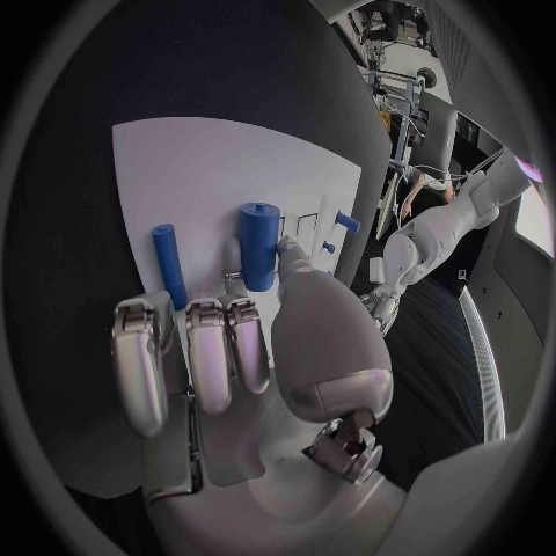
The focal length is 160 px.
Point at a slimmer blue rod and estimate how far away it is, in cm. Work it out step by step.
Location: (169, 264)
Edges: (161, 225), (178, 311)
Apparent size = sqrt((178 - 161)**2 + (311 - 225)**2) = 88 px
Actual size ~ 5.1 cm
Depth = focal length * actual size / apparent size = 160 * 5.1 / 88 = 9.3 cm
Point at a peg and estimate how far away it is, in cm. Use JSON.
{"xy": [258, 246], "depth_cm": 12.0}
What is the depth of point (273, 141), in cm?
12.1
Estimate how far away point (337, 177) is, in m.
0.220
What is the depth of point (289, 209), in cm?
16.9
